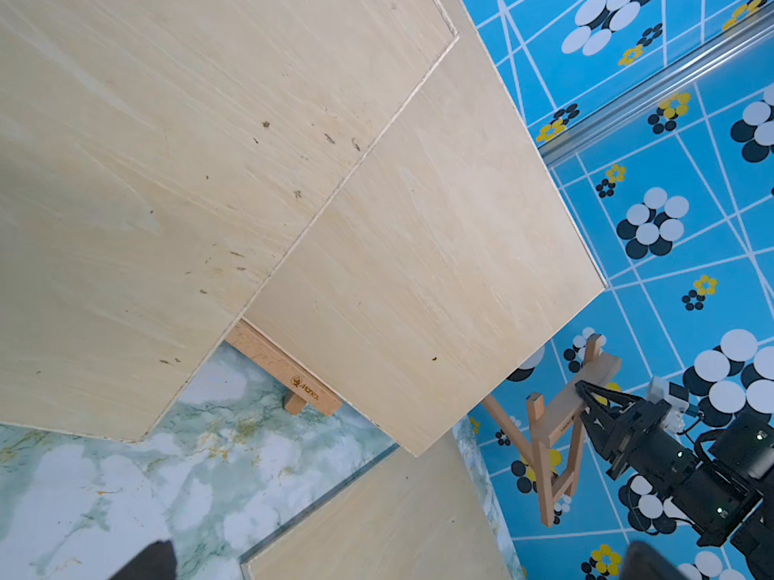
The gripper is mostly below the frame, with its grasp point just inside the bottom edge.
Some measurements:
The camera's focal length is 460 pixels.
**Question:** Where does the plywood board located at (43, 133) sit, left or right, with respect to the gripper?
**Answer:** left

**Question:** Would a 20 centimeters advance of the TCP along its approach vector fall short of the plywood board located at (43, 133)?
**Answer:** no

**Question:** Going by the picture from the wrist, should the gripper shift up or shift down to point at the plywood board located at (43, 133)?
**Answer:** up

